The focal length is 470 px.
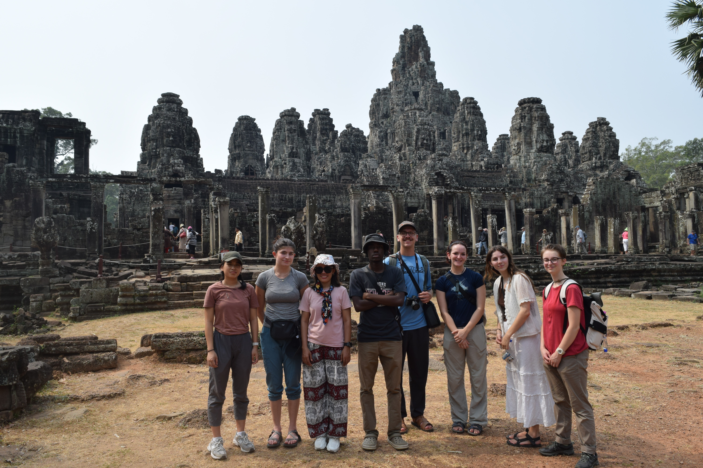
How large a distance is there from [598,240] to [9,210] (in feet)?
105

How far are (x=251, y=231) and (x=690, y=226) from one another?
22942 mm

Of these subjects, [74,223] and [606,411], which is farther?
[74,223]

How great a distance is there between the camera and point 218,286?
12.8 ft

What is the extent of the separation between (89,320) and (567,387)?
10265 millimetres

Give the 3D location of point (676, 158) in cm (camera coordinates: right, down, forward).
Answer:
(4001, -938, 5744)

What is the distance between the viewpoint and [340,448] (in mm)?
3680

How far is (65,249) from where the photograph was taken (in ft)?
73.4

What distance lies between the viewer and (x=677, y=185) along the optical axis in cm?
2812

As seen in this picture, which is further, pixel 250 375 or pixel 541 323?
pixel 250 375

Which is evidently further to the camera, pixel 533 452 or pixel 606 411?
pixel 606 411

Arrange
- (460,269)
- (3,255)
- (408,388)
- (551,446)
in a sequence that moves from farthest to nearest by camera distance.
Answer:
(3,255) > (408,388) > (460,269) > (551,446)

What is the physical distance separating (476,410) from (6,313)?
42.4ft

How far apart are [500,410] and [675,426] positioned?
1.48 meters

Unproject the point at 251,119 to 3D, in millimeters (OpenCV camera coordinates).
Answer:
(-9354, -10780, 43656)

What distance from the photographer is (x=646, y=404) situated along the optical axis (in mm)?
4742

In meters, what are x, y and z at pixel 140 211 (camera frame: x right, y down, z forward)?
(-13.38, -1.40, 29.56)

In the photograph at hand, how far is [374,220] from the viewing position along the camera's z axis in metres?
26.7

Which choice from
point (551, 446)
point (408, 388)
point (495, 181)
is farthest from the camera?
point (495, 181)

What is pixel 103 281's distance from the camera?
10875 millimetres

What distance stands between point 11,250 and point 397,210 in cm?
1822

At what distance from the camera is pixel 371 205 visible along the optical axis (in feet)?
92.1

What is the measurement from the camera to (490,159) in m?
36.9
